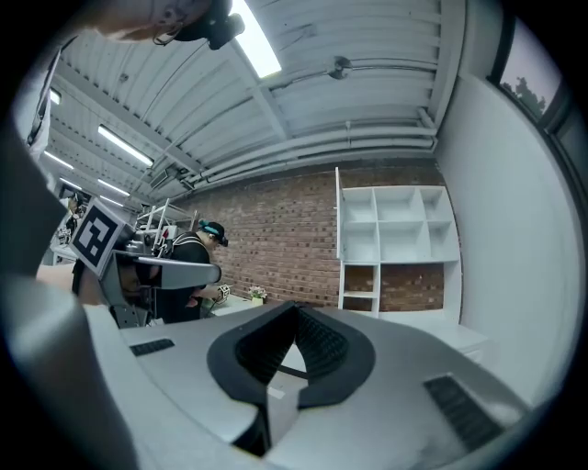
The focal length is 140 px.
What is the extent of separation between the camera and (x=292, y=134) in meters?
1.687

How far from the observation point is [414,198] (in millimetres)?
1015

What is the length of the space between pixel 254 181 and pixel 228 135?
823 millimetres

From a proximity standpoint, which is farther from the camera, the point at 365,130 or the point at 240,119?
the point at 240,119

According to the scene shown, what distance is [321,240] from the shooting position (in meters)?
1.473

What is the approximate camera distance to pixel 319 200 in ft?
5.271

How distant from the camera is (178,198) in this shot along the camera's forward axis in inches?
121.59

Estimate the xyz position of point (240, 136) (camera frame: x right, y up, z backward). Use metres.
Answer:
(-0.801, 1.425, -1.726)

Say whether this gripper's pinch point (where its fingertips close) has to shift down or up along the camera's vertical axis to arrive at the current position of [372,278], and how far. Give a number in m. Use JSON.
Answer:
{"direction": "down", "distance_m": 0.385}

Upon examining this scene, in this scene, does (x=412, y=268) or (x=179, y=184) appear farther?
(x=179, y=184)

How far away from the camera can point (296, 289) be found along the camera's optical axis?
1427 millimetres

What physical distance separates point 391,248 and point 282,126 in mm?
1784

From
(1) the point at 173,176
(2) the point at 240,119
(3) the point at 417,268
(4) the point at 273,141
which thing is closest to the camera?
(3) the point at 417,268

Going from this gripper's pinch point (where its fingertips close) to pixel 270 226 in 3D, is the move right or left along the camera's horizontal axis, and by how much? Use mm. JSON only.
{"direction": "left", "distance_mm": 301}

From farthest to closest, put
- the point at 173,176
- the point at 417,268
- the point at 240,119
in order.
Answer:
the point at 173,176, the point at 240,119, the point at 417,268

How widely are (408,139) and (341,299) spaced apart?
5.739 feet

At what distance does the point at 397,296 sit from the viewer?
106.5 cm

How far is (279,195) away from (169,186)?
9.367 ft

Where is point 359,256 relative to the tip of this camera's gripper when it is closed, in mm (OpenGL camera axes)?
(615, -169, -1113)

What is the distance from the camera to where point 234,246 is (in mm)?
1877

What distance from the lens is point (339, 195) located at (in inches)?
35.85

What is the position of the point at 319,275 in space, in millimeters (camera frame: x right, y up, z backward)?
(253, -443, -1382)

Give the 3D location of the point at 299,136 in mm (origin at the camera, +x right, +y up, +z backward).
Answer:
(61, 1353, -1712)

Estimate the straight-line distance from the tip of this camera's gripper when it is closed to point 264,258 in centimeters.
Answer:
161.6

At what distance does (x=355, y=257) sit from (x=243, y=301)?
1298mm

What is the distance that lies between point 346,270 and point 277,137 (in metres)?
1.941

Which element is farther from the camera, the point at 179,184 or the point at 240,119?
the point at 179,184
